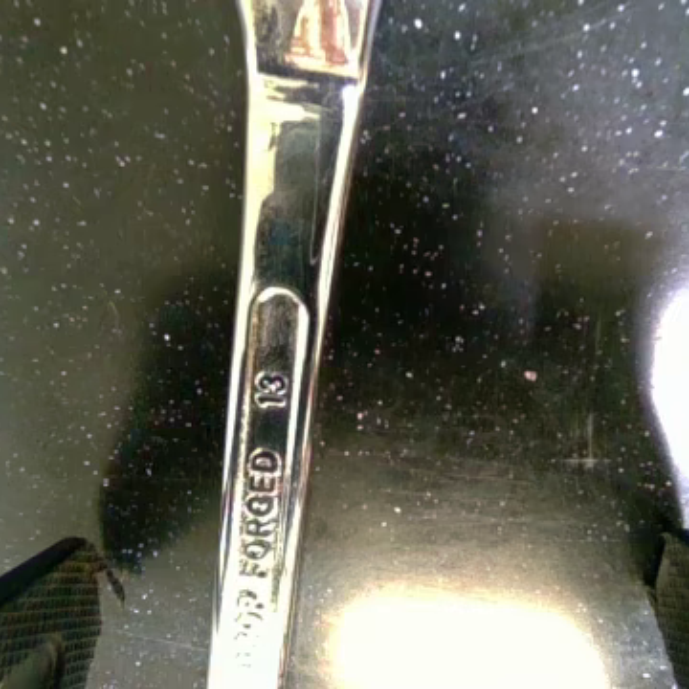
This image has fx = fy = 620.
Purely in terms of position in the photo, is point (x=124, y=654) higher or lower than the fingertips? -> Lower.
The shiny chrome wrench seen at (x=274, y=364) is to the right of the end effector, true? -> Nope.
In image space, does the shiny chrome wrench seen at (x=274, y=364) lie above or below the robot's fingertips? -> Above.
